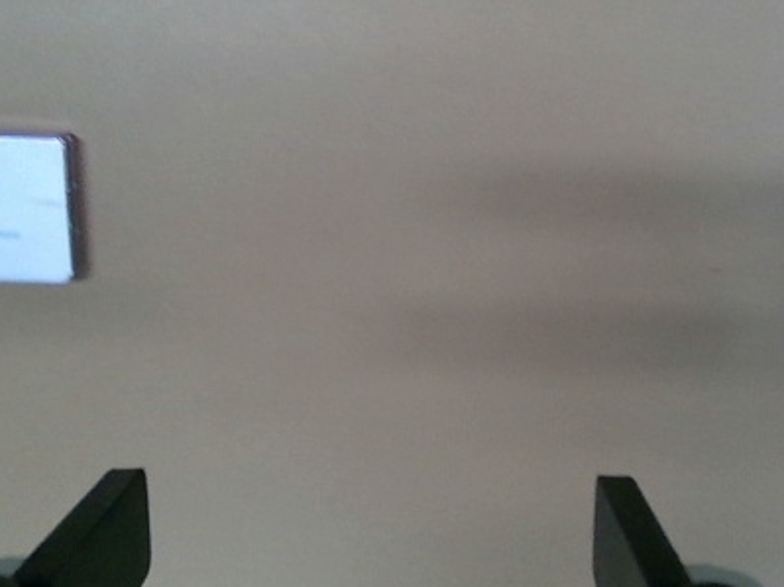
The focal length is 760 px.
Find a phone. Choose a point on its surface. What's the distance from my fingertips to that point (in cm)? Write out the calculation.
Where the fingertips would meet: pixel (379, 493), depth ≈ 16.4 cm
Phone: pixel (8, 205), depth ≈ 43.4 cm
Forward = object depth - fingertip depth = 43.4 - 16.4 = 27.0 cm
Right of the fingertips ≈ -23.1 cm
Down from the fingertips ≈ -6.7 cm
Straight-line distance = √(forward² + right² + down²) = √(27.0² + (-23.1)² + (-6.7)²) = 36.2 cm
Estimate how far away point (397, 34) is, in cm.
41.2
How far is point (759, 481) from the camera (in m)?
0.469
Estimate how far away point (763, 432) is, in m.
0.462
